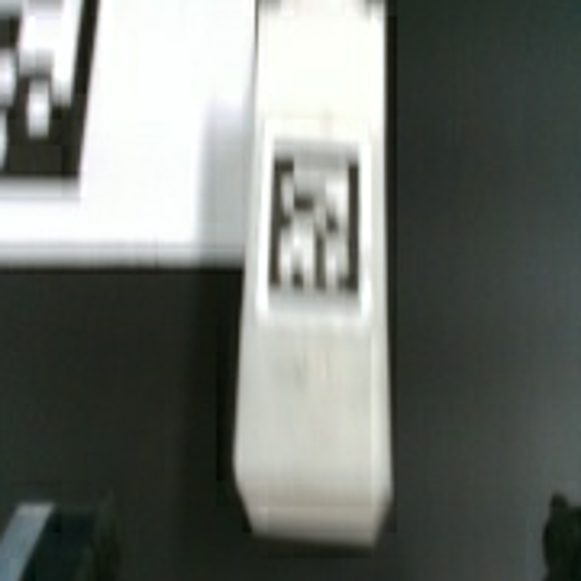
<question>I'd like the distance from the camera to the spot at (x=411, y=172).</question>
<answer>About 0.146m.</answer>
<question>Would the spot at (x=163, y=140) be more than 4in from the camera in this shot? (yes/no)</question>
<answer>Yes.</answer>
